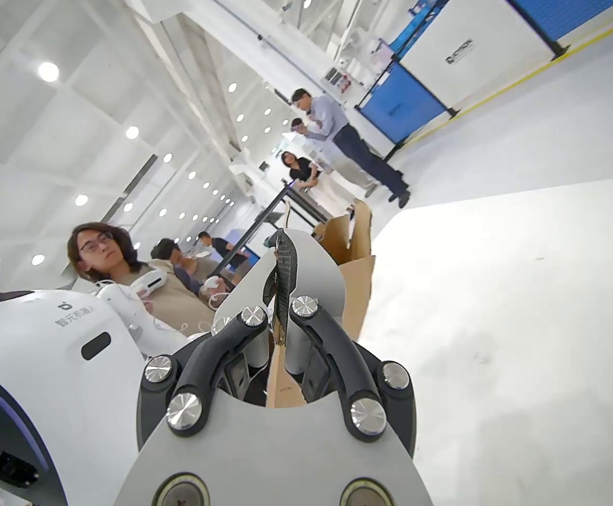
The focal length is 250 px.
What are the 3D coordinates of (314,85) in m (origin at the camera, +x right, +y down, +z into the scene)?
(0.077, -1.944, 2.836)

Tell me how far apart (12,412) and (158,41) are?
3.826m

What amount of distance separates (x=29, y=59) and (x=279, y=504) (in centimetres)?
376.9

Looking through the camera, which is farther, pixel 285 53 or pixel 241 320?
pixel 285 53

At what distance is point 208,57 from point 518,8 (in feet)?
12.757

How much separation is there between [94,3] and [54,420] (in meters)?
3.780

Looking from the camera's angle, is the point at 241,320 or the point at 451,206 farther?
the point at 451,206

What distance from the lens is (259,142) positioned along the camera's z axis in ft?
17.957

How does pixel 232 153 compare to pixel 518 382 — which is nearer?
pixel 518 382

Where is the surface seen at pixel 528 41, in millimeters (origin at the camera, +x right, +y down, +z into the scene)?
(2053, -1929, 2131)

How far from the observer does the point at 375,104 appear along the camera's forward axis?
392.6 centimetres

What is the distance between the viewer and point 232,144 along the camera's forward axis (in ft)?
17.907

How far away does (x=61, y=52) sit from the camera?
6.950 feet

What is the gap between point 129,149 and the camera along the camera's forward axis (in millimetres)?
3615

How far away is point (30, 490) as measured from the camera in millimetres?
250

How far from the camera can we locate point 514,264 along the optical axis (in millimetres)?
389

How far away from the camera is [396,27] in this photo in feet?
13.991
